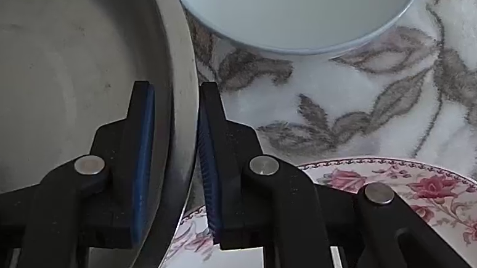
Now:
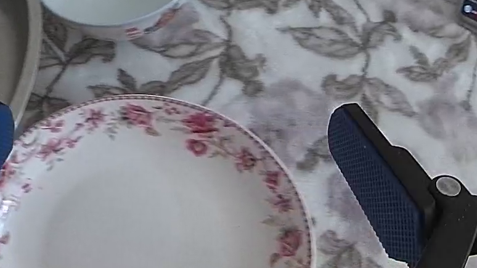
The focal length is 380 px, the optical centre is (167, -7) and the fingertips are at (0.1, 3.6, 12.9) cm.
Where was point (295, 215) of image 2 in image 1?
out of view
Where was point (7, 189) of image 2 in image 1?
out of view
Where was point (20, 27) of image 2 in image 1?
[143, 35]
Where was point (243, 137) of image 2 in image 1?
out of view
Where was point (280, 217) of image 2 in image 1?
out of view
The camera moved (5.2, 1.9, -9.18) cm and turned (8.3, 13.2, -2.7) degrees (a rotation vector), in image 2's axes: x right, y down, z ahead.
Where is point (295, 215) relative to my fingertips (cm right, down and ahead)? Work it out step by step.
In image 1: out of view, so can't triangulate
Estimated depth ≈ 15.9 cm
Right of the camera ≈ 6.4 cm
Down from the camera ≈ 11.2 cm
From the fingertips = (right, down, depth) - fingertips = (6.4, 11.2, 15.9) - (0.1, 3.6, 12.9) = (6.3, 7.6, 3.0) cm
If I closed now, would that point be between the fingertips? no
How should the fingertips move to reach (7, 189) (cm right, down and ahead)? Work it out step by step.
In image 1: out of view, so can't triangulate
Estimated depth ≈ 18.1 cm
Right of the camera ≈ -9.1 cm
Down from the camera ≈ 11.2 cm
From the fingertips = (right, down, depth) - fingertips = (-9.1, 11.2, 18.1) - (0.1, 3.6, 12.9) = (-9.2, 7.6, 5.2) cm
If I closed now, would that point be between the fingertips? no
